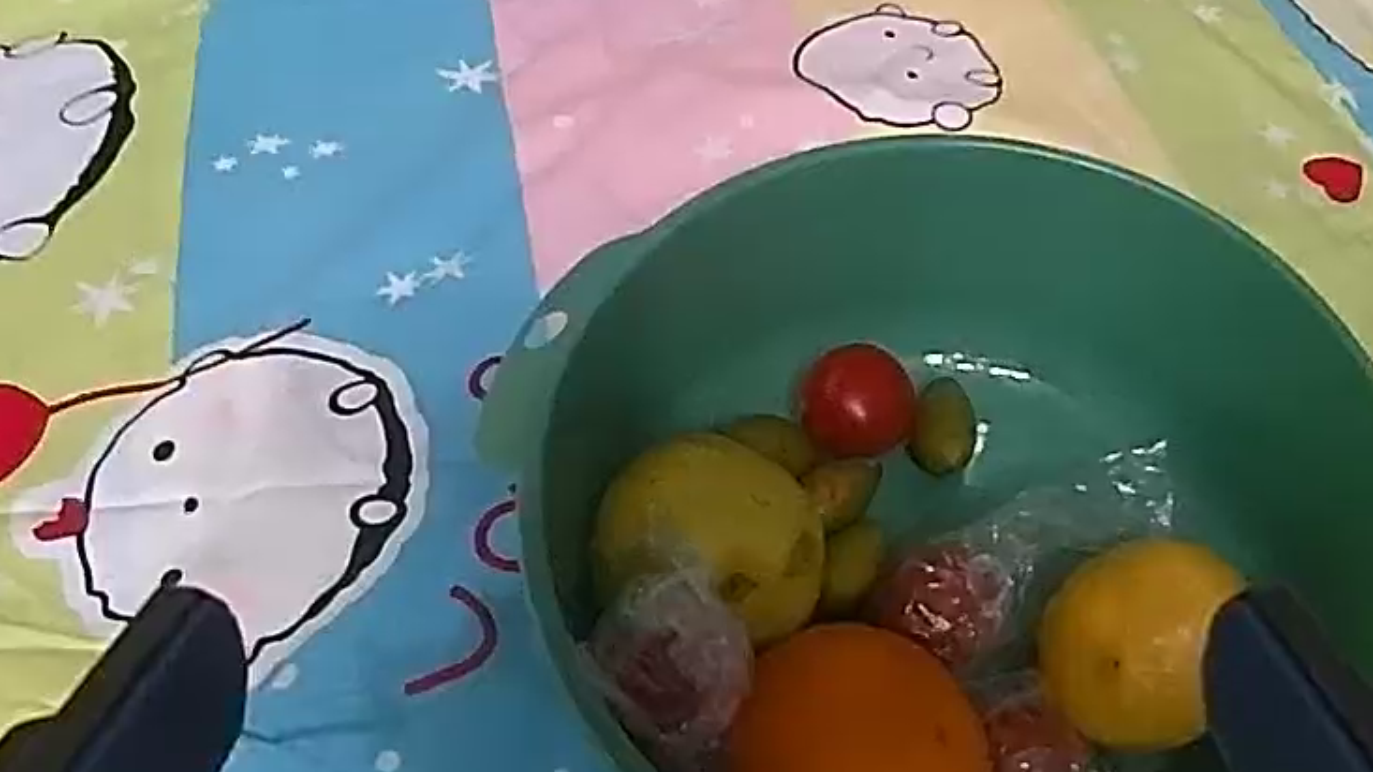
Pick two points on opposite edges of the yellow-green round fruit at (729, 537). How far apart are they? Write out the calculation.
True size ≈ 5.2 cm
Endpoints: (602, 502), (823, 563)
Size in pixels = √((823 − 602)² + (563 − 502)²) = 229 px
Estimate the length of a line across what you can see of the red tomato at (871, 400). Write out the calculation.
True size ≈ 3.2 cm
Endpoints: (798, 400), (915, 400)
Size in pixels = 915 − 798 = 117 px
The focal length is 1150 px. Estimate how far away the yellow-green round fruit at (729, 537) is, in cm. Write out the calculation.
Depth = focal length × true size / size in pixels = 1150 × 5.2 / 229 = 26.1 cm
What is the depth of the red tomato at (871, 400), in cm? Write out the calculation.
Depth = focal length × true size / size in pixels = 1150 × 3.2 / 117 = 31.5 cm
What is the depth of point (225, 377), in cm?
32.2
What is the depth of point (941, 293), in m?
0.327
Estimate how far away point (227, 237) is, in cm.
36.0
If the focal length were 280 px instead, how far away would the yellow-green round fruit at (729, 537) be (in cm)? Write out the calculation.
Depth = focal length × true size / size in pixels = 280 × 5.2 / 229 = 6.4 cm
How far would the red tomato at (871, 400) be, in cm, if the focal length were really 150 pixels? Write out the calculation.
Depth = focal length × true size / size in pixels = 150 × 3.2 / 117 = 4.1 cm
